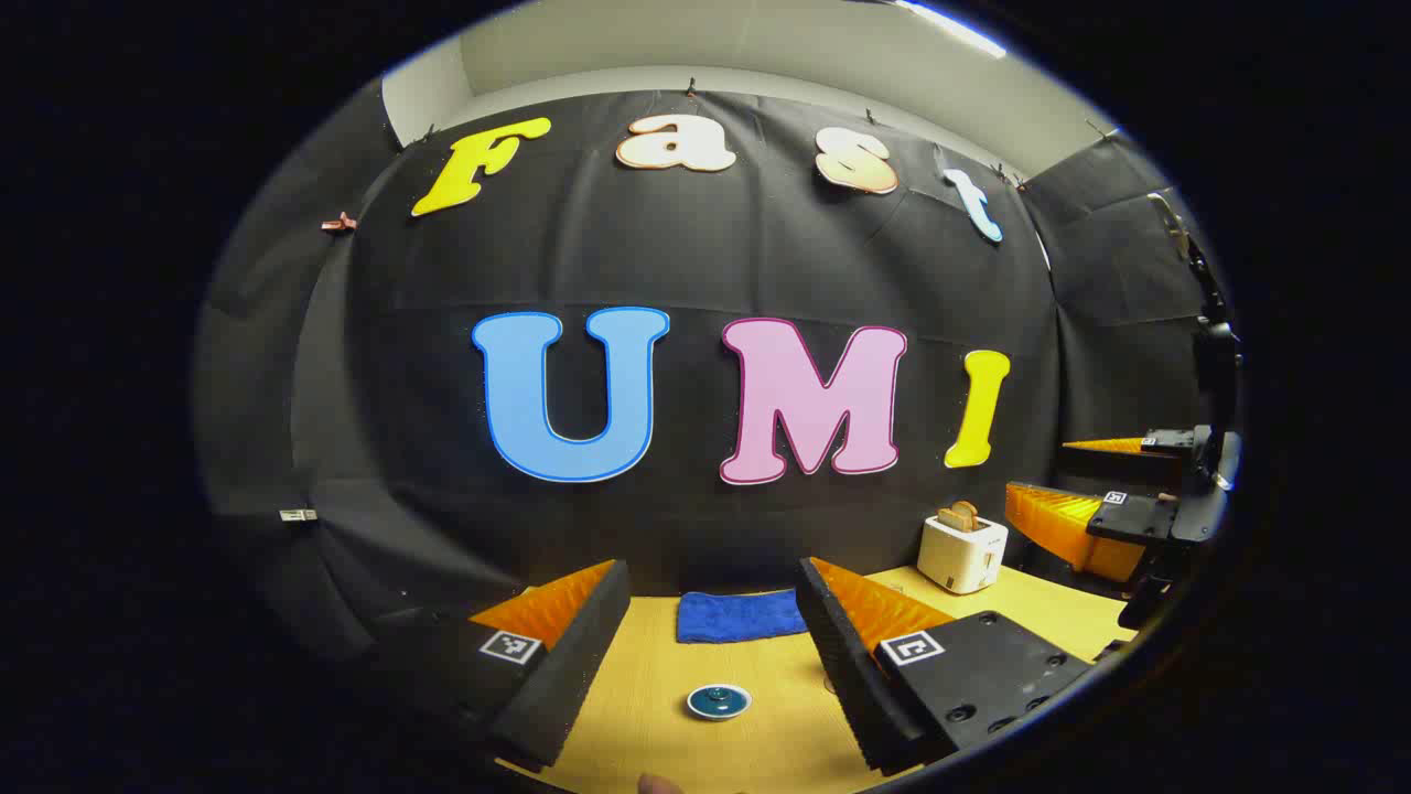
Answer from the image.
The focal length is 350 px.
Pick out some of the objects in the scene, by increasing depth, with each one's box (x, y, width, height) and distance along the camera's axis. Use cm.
1. blue letter U: [472, 307, 197, 175], 50.4 cm
2. blue towel: [677, 590, 129, 53], 56.0 cm
3. pink letter M: [720, 319, 187, 166], 57.3 cm
4. yellow letter I: [945, 350, 65, 118], 60.5 cm

